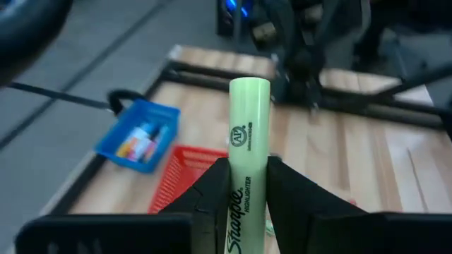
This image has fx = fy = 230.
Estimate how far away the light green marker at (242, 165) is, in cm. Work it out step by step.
Physical span ≈ 1.5 cm
Opposite edges: (230, 165), (266, 166)
Span in pixels = √((266 - 230)² + (166 - 165)²) = 36 px
Depth = focal length × physical span / span in pixels = 230 × 1.5 / 36 = 9.6 cm
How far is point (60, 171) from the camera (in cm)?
143.3
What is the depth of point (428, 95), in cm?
58.6
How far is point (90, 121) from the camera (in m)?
1.718
